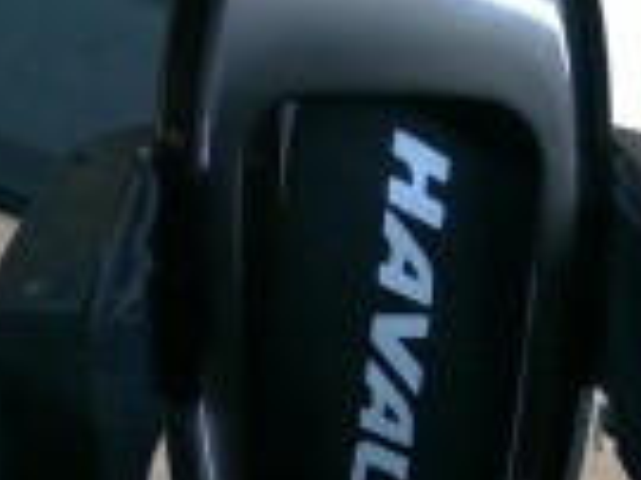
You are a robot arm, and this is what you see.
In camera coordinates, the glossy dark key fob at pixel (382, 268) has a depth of 9.5 cm.
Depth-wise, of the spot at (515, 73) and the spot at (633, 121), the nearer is the spot at (515, 73).
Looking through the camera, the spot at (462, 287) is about 9.6 cm away.
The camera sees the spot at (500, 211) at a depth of 9.5 cm.
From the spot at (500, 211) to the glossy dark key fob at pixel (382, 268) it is 1.2 cm.
